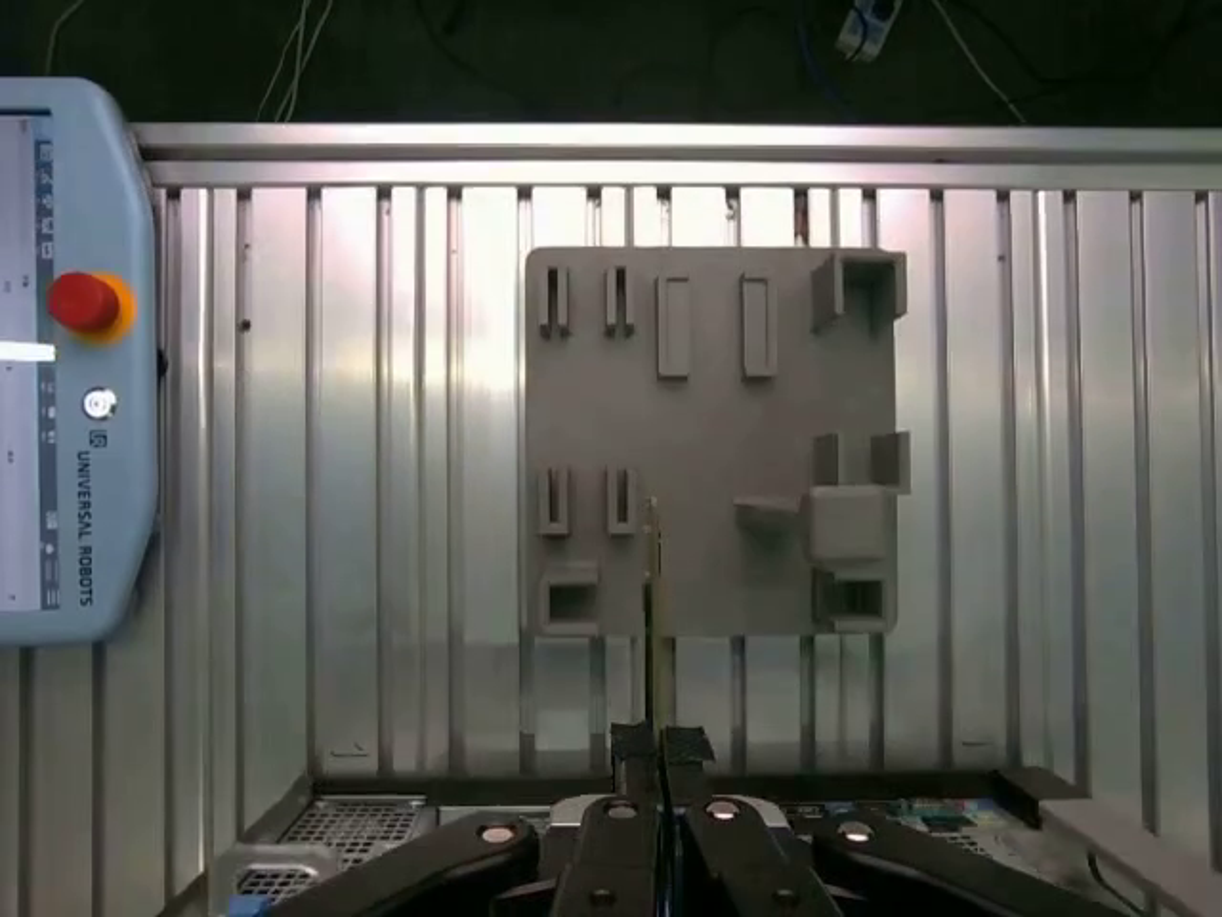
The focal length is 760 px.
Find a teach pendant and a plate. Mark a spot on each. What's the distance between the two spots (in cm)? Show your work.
Teach pendant: pixel (67, 365), depth ≈ 38.8 cm
Plate: pixel (707, 409), depth ≈ 42.3 cm
Difference across the image ≈ 33.6 cm
Depth difference = 42.3 - 38.8 = 3.5 cm
Distance = √(difference across the image² + depth difference²) = √(33.6² + 3.5²) = 33.8 cm
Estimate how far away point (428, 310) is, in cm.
42.8
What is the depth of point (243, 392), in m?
0.43
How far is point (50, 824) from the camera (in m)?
0.41
